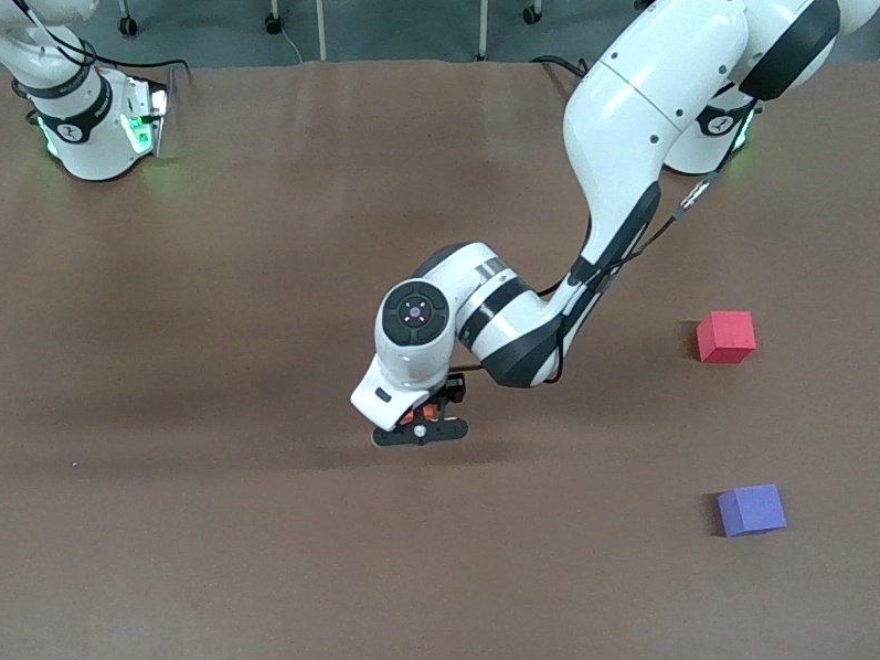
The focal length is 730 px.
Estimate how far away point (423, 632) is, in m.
1.016
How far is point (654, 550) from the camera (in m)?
1.049
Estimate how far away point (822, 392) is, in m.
1.130
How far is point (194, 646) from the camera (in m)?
1.015
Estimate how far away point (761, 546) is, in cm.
104.6
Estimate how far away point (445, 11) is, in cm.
248.8
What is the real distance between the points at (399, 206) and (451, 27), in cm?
153.1
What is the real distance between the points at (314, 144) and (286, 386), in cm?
45.9
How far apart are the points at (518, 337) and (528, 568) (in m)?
0.421
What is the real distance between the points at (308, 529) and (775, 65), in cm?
80.2
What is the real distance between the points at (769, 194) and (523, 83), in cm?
47.9
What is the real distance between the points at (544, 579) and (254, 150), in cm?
89.0
